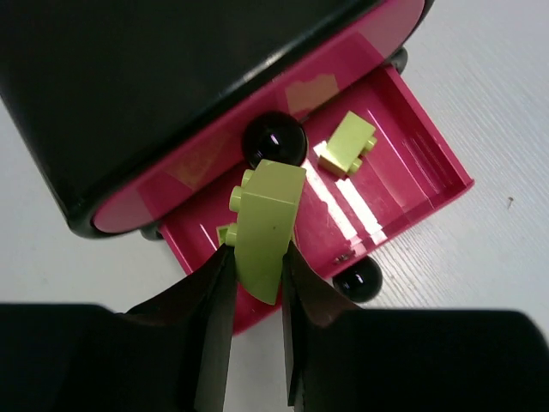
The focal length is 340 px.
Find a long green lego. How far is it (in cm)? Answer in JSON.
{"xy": [266, 201], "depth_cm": 11.6}
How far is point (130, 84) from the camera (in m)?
0.13
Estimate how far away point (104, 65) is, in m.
0.13
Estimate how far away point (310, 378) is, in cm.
6.0
